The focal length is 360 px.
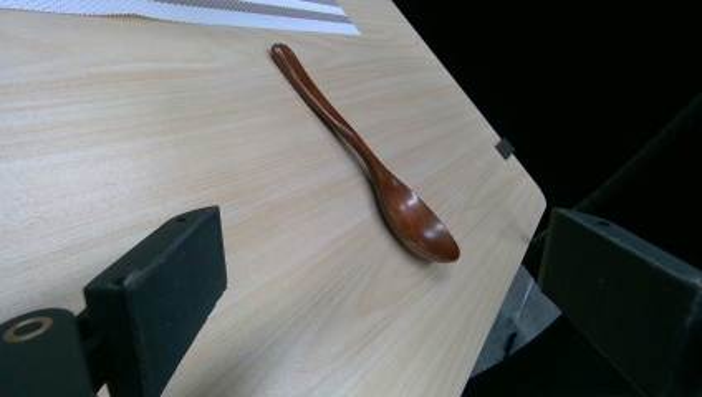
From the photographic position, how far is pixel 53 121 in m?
0.134

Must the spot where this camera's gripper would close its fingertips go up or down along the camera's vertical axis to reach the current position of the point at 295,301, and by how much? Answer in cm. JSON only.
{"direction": "down", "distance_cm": 3.9}

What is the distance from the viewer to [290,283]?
0.524 feet

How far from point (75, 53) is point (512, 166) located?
41.6 cm

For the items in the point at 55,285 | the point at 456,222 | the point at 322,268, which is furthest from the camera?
the point at 456,222

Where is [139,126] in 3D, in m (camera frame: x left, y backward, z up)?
(0.091, -0.155, 0.031)

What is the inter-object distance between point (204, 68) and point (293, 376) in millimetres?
163

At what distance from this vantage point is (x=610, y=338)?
74 mm

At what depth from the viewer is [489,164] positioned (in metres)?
0.380

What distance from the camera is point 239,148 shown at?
18.2 cm

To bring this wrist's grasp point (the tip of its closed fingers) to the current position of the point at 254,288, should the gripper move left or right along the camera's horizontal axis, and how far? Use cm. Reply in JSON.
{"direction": "left", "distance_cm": 5.0}

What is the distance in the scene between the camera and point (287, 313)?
0.151 meters

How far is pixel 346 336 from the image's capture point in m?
0.163

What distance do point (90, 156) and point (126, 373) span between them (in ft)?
0.349

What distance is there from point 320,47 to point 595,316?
270 millimetres

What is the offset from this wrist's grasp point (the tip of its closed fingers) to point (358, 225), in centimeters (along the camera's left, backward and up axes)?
(0.5, -9.4, -0.9)

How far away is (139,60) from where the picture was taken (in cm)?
17.3

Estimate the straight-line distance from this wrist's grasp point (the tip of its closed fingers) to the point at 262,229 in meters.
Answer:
0.074

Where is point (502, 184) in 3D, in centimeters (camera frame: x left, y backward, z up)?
(-16.0, -37.4, 1.4)

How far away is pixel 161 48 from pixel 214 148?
0.210 ft

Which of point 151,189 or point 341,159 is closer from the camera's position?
point 151,189

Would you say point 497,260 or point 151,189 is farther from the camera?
point 497,260

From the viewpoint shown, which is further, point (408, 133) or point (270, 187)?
point (408, 133)

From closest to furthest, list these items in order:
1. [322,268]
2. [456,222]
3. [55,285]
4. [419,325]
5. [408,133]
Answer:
[55,285], [322,268], [419,325], [456,222], [408,133]

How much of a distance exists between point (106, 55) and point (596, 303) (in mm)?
206

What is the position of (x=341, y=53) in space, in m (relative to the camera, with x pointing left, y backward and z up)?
(0.006, -0.307, 0.124)

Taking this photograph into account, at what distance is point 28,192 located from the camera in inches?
4.63
